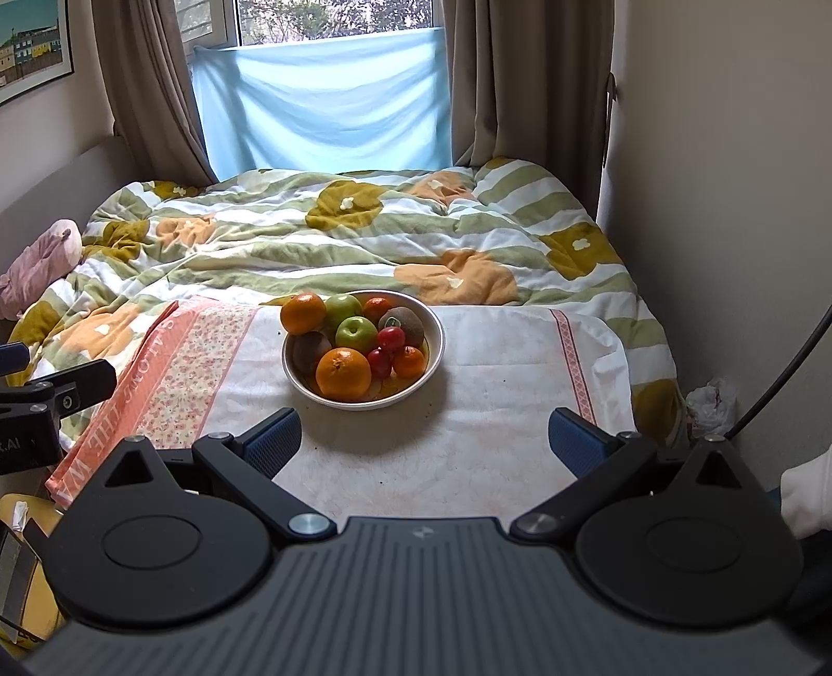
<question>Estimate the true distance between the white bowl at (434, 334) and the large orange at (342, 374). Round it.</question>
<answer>5 inches</answer>
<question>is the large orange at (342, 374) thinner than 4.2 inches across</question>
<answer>yes</answer>
